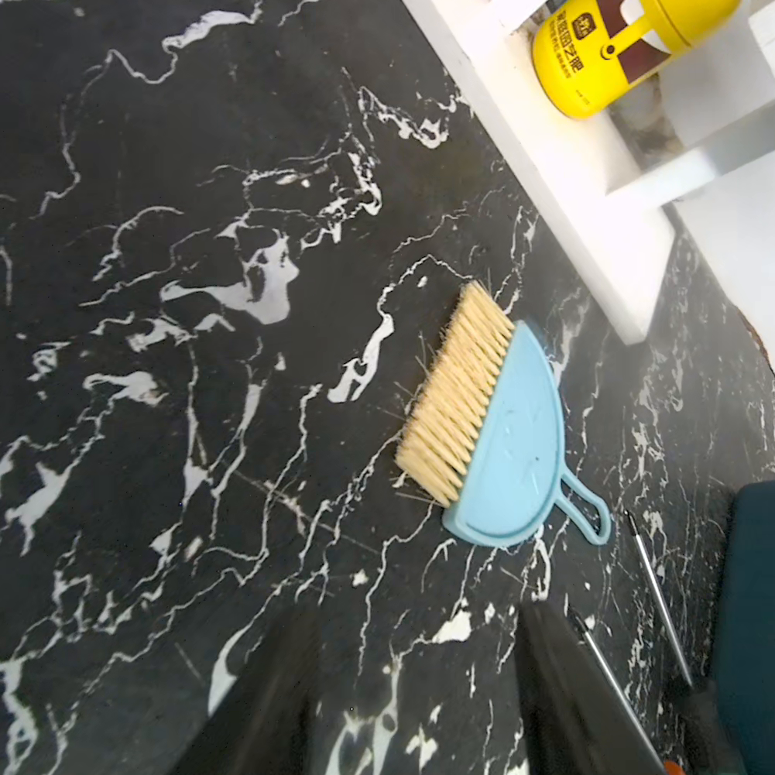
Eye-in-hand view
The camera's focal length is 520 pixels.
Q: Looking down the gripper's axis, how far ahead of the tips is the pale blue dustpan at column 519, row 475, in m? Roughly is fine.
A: about 0.15 m
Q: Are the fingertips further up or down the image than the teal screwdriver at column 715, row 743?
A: up
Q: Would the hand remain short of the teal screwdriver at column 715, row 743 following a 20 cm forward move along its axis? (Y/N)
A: N
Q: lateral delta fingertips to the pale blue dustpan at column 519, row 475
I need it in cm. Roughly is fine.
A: right 5 cm
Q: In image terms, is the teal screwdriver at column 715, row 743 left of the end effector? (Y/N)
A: N
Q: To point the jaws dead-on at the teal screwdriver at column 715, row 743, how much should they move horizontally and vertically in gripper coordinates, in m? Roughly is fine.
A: right 0.17 m, then down 0.25 m
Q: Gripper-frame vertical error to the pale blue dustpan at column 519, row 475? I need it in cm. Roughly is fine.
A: down 10 cm
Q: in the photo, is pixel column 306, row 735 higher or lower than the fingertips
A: lower
